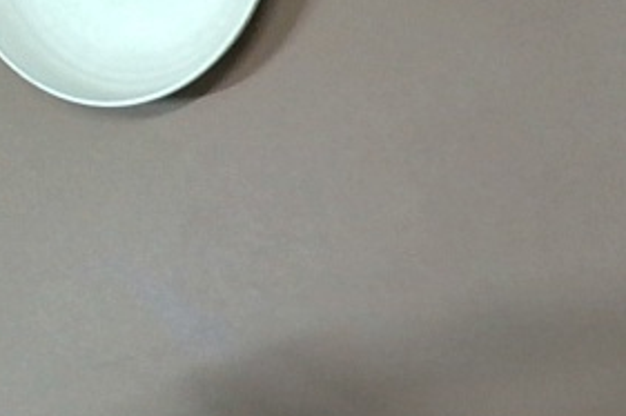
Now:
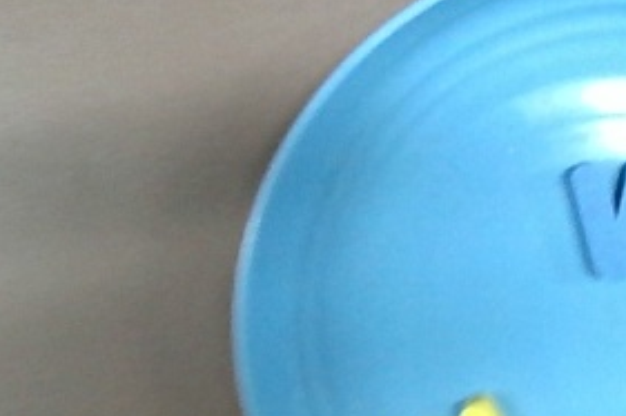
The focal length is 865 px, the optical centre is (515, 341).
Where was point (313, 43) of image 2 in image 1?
out of view
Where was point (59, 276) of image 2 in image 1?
out of view
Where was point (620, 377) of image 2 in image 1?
out of view
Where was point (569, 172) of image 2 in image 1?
out of view
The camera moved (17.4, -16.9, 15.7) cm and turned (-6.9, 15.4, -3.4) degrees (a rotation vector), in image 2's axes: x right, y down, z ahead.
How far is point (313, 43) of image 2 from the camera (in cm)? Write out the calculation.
Match in image 1: out of view, so can't triangulate
Estimated depth ≈ 21.9 cm
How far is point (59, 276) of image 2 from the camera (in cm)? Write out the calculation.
Match in image 1: out of view, so can't triangulate
Estimated depth ≈ 23.6 cm
